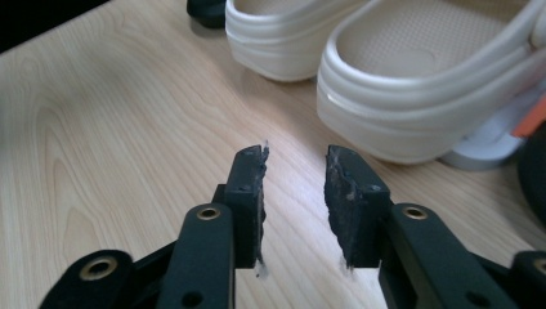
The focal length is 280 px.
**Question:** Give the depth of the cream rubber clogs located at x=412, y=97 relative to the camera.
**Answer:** It's 0.122 meters away.

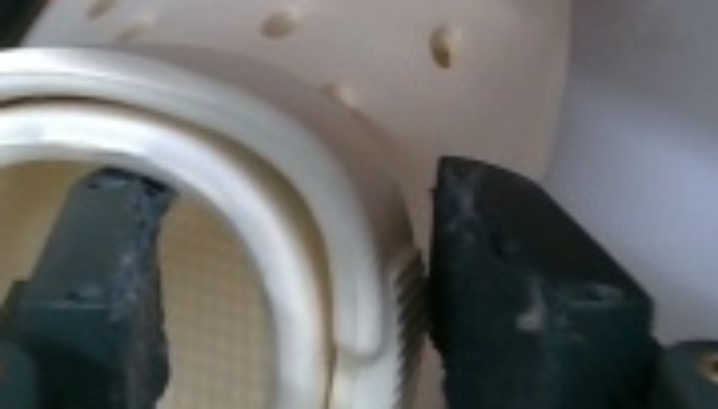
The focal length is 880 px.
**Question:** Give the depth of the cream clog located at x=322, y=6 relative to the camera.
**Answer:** It's 0.144 meters away.

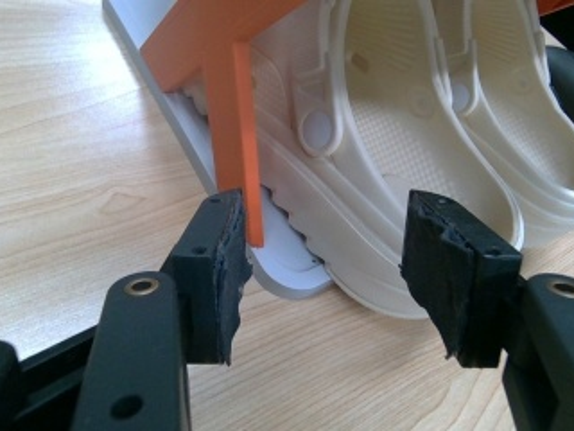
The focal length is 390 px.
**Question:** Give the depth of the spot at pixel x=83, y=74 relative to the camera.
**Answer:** It's 0.228 meters away.

